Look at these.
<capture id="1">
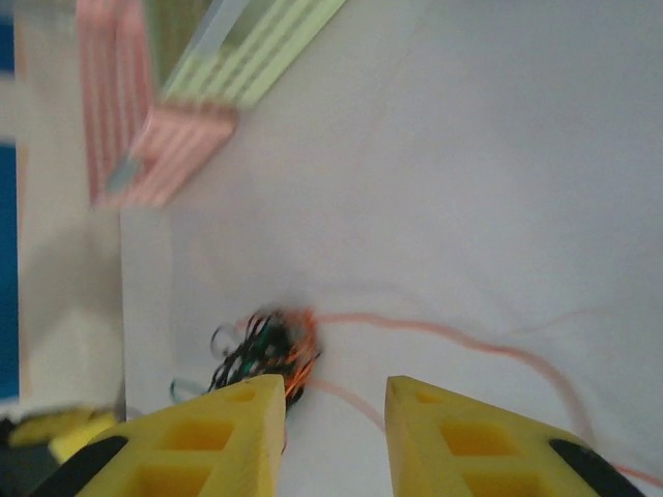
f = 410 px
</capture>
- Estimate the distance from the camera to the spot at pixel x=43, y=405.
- 65.4 cm
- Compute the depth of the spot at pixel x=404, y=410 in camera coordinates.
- 7.4 cm
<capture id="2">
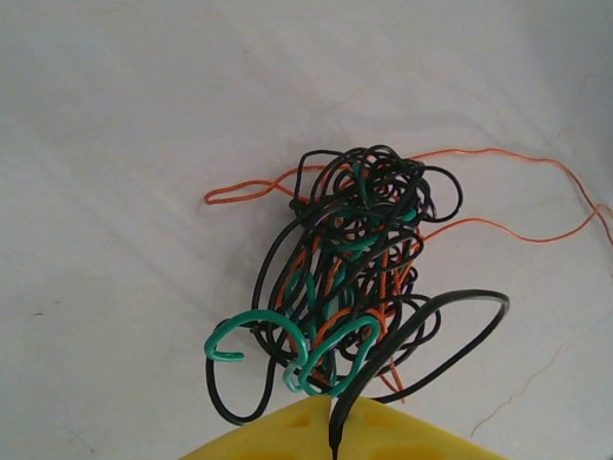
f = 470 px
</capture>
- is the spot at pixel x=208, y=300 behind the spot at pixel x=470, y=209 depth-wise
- no
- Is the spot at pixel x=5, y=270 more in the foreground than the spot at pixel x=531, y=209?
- yes
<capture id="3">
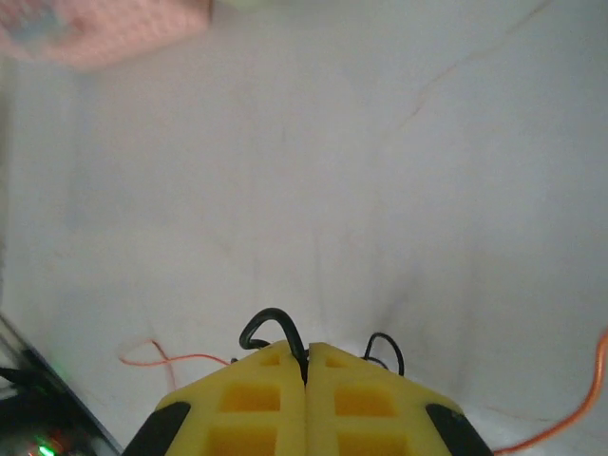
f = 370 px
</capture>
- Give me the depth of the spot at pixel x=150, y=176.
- 32.4 cm
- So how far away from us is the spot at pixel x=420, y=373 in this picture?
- 19.4 cm
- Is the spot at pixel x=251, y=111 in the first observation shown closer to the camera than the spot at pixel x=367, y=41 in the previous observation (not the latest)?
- no
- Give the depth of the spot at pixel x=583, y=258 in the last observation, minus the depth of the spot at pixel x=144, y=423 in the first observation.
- 8.5 cm
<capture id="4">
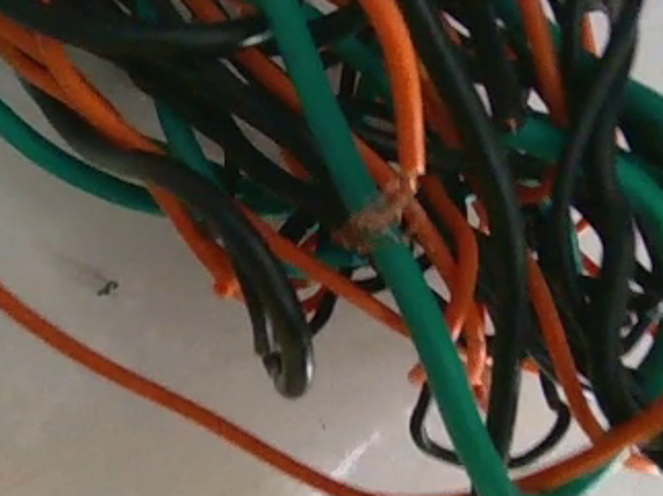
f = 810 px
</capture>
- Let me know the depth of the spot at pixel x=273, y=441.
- 11.7 cm
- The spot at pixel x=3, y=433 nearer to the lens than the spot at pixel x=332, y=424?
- yes
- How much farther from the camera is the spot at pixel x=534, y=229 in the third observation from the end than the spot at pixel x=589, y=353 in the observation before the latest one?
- 14.2 cm
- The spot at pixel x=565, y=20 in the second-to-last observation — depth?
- 15.4 cm
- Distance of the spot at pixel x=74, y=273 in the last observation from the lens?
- 10.4 cm
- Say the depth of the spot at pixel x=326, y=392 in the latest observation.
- 12.1 cm
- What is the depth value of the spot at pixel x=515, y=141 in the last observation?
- 8.8 cm
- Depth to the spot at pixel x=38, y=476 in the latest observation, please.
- 10.1 cm
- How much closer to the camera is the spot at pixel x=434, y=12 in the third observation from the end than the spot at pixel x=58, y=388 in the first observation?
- 39.1 cm
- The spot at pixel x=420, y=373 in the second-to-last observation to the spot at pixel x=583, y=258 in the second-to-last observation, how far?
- 9.3 cm
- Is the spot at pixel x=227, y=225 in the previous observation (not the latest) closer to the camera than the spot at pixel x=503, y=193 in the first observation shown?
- no
